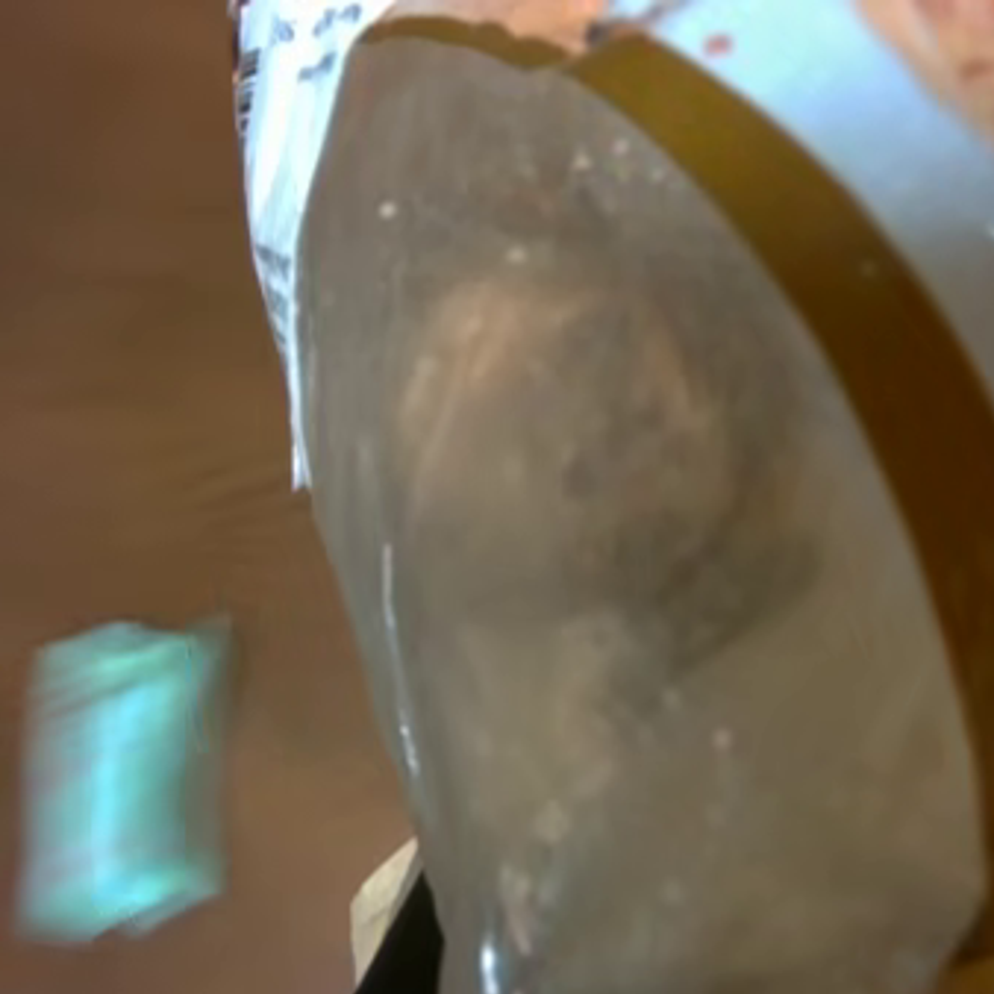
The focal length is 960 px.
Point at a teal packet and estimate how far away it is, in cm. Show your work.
Location: (122, 871)
Endpoints: (120, 926), (128, 623)
Size in the image = √((128 - 120)² + (926 - 623)²) = 303 px
Physical size ≈ 13.9 cm
Distance from the camera = focal length × physical size / size in the image = 960 × 13.9 / 303 = 44.0 cm
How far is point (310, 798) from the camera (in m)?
0.42
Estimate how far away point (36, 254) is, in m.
0.55
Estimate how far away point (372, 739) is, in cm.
41.6
